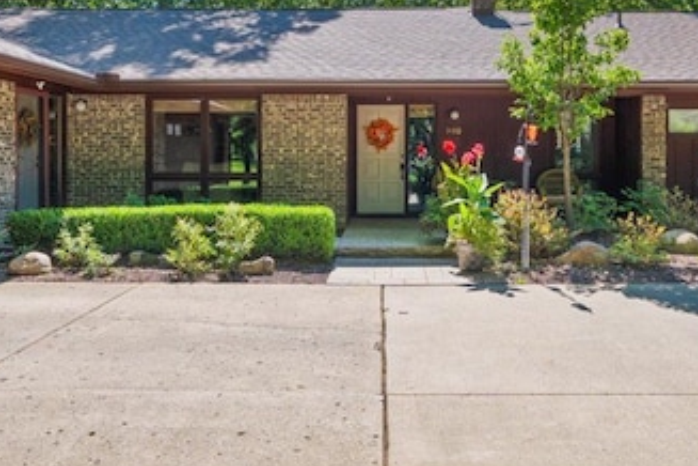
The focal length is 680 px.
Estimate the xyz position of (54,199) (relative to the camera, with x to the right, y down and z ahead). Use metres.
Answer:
(-4.98, -0.60, 11.82)

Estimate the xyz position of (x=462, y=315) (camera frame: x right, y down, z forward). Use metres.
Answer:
(1.07, 0.75, 6.45)

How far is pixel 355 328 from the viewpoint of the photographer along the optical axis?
6.02 meters

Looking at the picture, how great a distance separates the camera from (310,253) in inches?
358

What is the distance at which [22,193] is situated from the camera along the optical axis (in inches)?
426

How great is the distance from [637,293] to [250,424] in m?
4.88

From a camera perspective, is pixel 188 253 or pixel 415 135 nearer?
pixel 188 253

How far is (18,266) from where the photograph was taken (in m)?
8.27

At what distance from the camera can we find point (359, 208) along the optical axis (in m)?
13.4

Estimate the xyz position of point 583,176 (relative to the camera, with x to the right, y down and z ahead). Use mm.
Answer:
(4468, -1085, 12708)

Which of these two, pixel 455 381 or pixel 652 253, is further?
pixel 652 253

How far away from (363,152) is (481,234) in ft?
16.7

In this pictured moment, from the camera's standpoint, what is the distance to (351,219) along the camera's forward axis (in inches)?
514

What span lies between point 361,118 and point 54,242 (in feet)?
20.4

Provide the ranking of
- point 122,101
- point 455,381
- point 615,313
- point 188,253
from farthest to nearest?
point 122,101 → point 188,253 → point 615,313 → point 455,381

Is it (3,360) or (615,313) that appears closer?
(3,360)

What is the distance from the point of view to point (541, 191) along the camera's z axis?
12.0 metres

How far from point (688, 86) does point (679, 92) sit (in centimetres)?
79

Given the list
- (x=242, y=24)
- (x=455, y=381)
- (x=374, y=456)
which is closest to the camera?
(x=374, y=456)

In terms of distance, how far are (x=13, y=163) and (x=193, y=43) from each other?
4383mm

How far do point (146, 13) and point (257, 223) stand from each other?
8886 millimetres

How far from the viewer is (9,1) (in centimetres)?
2280

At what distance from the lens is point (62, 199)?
12.1 metres
